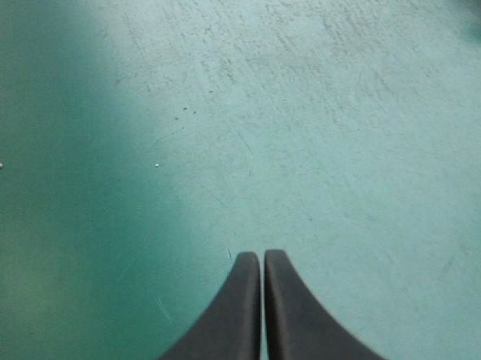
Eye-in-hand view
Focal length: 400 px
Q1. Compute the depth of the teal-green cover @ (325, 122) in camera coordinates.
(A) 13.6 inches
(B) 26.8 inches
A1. A

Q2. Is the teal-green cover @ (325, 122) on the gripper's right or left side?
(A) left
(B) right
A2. B

